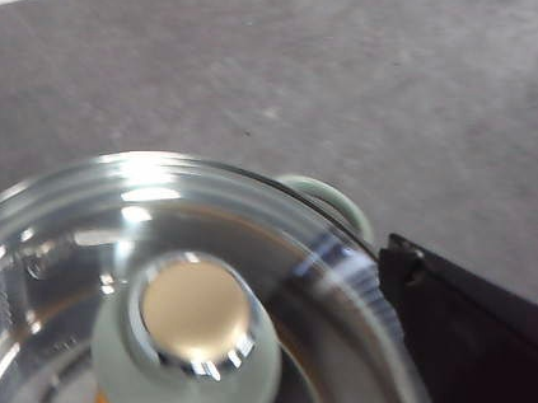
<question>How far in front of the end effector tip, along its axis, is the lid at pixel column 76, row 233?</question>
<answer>around 15.2 centimetres</answer>
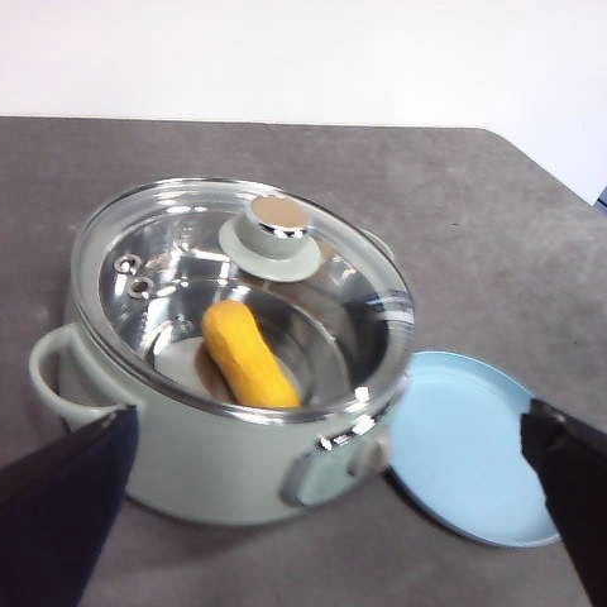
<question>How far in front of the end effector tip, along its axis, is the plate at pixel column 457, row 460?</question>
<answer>around 30.9 centimetres</answer>
